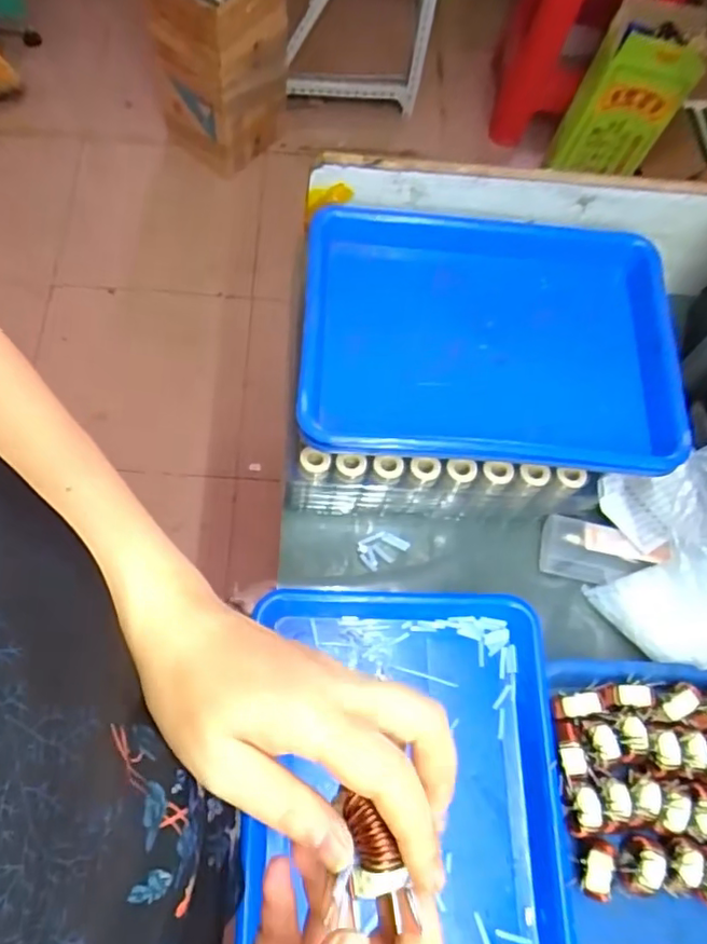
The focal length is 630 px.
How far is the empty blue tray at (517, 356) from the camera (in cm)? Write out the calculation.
Edge pixels: (303, 329), (678, 356)
True span ≈ 34.1 cm
Apparent span = √((678 - 303)² + (356 - 329)²) = 376 px
Depth = focal length · true span / apparent span = 630 · 34.1 / 376 = 57.1 cm
